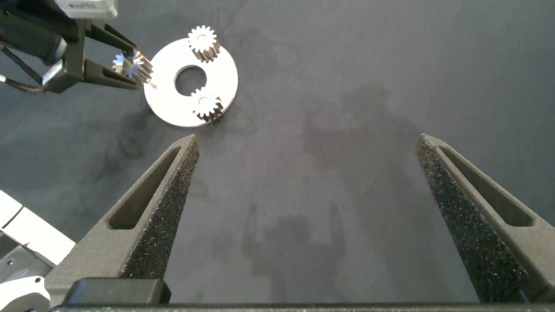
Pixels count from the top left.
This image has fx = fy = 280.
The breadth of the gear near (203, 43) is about 3.7cm.
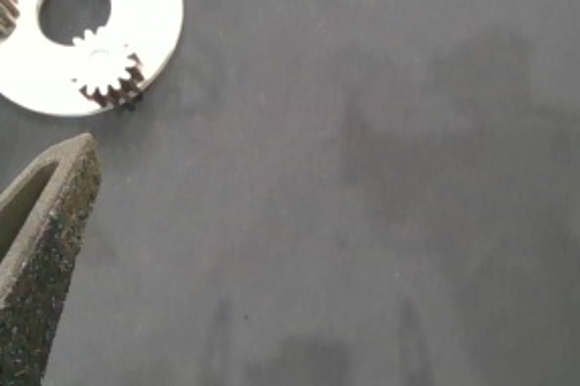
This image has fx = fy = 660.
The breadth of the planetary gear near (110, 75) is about 3.7cm.
